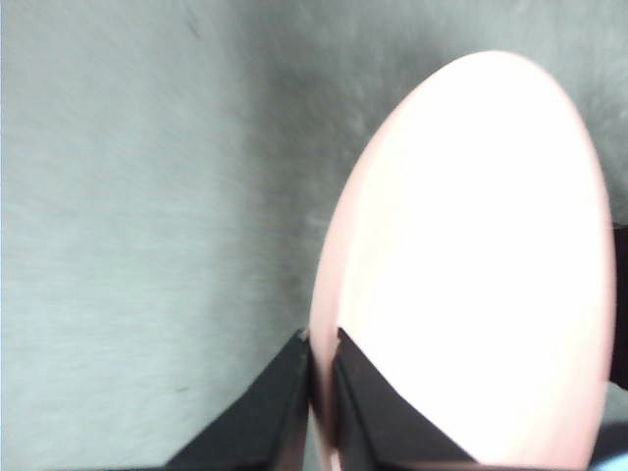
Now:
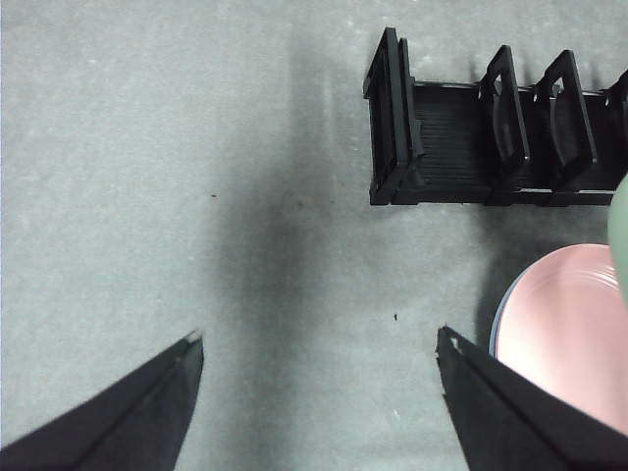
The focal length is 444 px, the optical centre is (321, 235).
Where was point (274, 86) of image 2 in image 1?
[257, 224]
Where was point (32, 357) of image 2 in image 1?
out of view
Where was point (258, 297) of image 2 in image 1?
out of view
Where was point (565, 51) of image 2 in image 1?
out of view
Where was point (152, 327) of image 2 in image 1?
out of view
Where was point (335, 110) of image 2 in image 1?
hidden
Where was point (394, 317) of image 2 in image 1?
out of view
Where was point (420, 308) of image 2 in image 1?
out of view
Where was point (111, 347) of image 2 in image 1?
out of view
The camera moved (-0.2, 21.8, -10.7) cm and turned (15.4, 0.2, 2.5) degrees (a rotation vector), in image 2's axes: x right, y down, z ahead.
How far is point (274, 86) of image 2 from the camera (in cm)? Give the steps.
Same point in image 1: (257, 224)
Lens distortion: small
With the camera's turn undone = (257, 224) rotated by (-15.4, -0.2, -2.5) degrees = (256, 349)
Shift in y = 349 - 86 = 263 px
Pixels from centre = 349 - 235 = 114 px
Depth = (focal length * move down - pixels from centre * move ahead) / shift = (444 * 21.8 - 114 * (-10.7)) / 263 = (9679.2 - (-1219.8)) / 263 = 10899 / 263 = 41.4 cm
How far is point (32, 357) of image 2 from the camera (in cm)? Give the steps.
Same point in image 1: out of view, so can't triangulate
Depth by eye: about 32.5 cm
